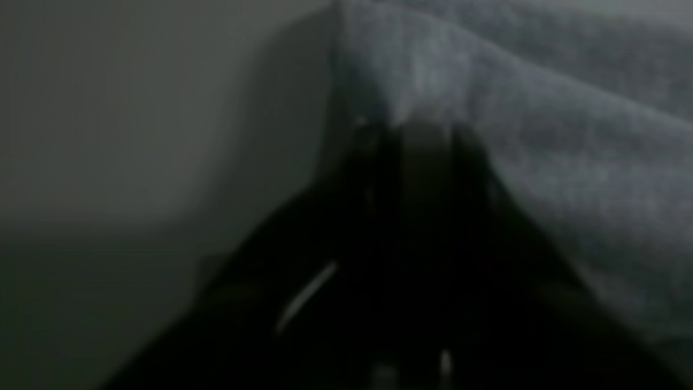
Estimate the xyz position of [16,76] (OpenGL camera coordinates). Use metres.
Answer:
(-0.084, 0.031, -0.171)

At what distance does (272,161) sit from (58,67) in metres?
0.061

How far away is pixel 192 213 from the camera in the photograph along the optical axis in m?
0.162

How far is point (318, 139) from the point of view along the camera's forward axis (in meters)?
0.167

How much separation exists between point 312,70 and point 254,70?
15 millimetres

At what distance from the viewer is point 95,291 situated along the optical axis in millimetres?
155

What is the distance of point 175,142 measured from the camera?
0.167 metres

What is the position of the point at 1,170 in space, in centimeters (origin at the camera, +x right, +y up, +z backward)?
(-8.4, 0.6, -16.4)

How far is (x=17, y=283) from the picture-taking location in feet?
0.510

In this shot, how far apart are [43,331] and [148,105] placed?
6.1 cm

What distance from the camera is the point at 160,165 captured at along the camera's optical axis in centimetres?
16.5

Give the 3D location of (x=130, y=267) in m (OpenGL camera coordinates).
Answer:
(-0.051, -0.017, -0.157)

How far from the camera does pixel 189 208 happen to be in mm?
162

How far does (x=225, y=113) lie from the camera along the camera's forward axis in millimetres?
170

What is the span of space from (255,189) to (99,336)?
50 mm

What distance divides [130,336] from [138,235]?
0.080 feet

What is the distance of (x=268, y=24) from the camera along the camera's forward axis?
6.97 inches

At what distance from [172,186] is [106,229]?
0.73 inches
